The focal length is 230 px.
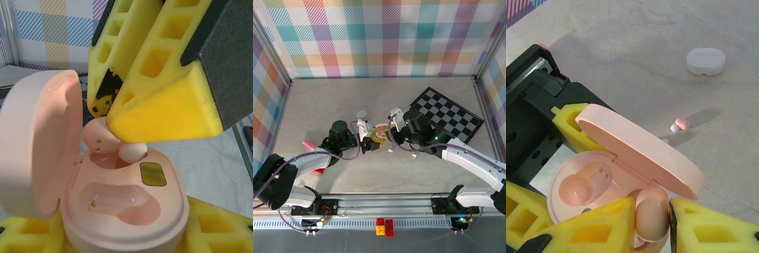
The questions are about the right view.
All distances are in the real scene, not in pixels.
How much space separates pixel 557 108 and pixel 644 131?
0.059 meters

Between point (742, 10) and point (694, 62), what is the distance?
0.550 feet

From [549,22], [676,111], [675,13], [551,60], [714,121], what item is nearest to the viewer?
[551,60]

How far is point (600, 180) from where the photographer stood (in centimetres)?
11.1

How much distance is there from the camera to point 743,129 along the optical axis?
0.311 m

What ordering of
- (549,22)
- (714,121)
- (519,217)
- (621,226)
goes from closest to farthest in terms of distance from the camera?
1. (621,226)
2. (519,217)
3. (714,121)
4. (549,22)

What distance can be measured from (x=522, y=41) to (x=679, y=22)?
13.49 inches

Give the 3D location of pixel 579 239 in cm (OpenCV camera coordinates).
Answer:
(-1.6, 3.5, 7.2)

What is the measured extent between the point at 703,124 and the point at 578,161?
253mm

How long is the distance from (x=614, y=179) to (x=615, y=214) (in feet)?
0.111

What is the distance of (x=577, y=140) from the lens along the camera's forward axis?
0.121m

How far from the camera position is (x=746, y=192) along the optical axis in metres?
0.275

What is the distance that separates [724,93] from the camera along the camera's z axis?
0.343 m

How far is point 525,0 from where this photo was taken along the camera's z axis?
1.960 feet

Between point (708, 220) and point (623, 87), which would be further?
point (623, 87)

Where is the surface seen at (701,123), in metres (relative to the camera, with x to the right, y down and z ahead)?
(0.100, -0.004, 0.331)

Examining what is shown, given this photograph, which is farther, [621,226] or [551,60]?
[551,60]

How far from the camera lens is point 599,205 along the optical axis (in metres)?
0.105

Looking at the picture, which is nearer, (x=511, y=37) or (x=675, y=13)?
(x=675, y=13)

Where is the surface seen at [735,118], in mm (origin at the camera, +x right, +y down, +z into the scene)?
(148, -11, 320)

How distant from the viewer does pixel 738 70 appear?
35.6 centimetres

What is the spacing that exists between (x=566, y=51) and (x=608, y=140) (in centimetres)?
42.6

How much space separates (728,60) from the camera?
36.8cm
